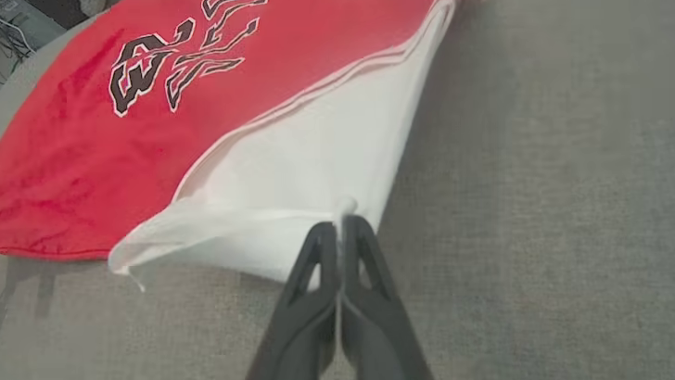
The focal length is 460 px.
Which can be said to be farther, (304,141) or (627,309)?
(304,141)

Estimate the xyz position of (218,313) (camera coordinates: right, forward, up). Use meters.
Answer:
(-0.057, 0.226, -0.059)

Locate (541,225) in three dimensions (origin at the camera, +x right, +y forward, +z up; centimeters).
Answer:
(7.2, 16.6, -1.3)

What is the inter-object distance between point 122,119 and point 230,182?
173 mm

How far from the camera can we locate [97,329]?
0.269 metres

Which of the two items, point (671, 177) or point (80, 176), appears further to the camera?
point (80, 176)

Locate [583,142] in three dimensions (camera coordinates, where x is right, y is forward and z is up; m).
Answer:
(0.090, 0.168, 0.017)

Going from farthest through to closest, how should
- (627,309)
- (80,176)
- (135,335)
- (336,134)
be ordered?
(80,176) → (135,335) → (336,134) → (627,309)

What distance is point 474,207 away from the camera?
7.08 inches

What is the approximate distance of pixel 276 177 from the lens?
0.598 ft

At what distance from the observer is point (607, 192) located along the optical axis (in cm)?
15.9

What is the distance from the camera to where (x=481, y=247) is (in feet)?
0.571

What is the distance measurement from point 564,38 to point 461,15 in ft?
0.167

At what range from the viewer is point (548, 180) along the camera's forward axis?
0.557 feet

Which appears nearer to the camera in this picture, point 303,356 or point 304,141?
point 303,356

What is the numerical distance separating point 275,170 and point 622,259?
0.125 metres

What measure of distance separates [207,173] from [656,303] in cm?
17.1

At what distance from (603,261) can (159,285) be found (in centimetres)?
21.0

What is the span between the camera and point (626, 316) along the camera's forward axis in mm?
145

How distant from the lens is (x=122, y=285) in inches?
10.57

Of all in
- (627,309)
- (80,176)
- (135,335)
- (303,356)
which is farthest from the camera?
(80,176)

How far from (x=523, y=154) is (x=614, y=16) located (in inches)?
2.73

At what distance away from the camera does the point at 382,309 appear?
75 millimetres
